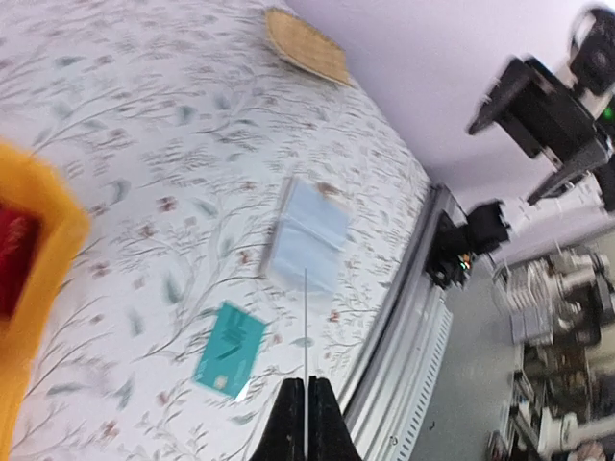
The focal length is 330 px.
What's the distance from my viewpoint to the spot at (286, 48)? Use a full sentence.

From where the picture was taken, the spot at (286, 48) is about 21 inches away.

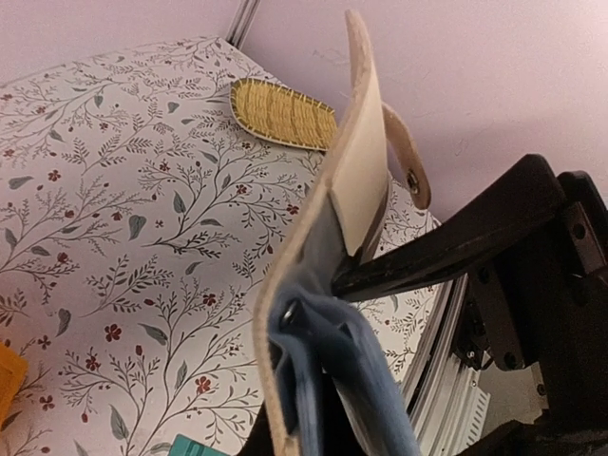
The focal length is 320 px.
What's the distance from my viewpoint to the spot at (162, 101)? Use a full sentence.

From where the picture was taken, the spot at (162, 101) is about 18 inches away.

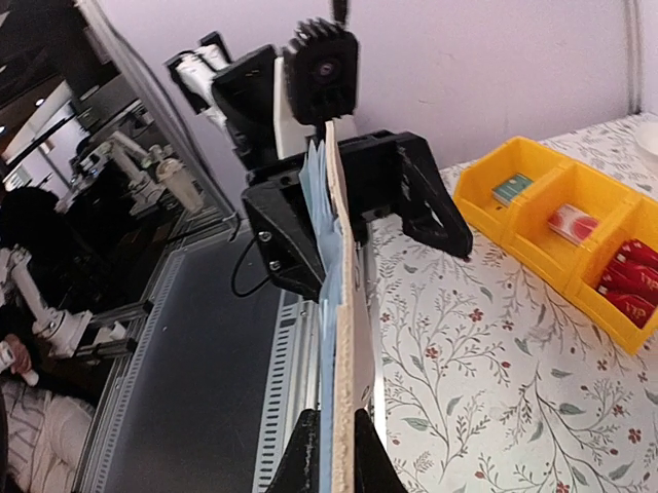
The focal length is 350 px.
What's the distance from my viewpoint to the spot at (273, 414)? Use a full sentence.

From where the picture was taken, the spot at (273, 414) is about 17 inches away.

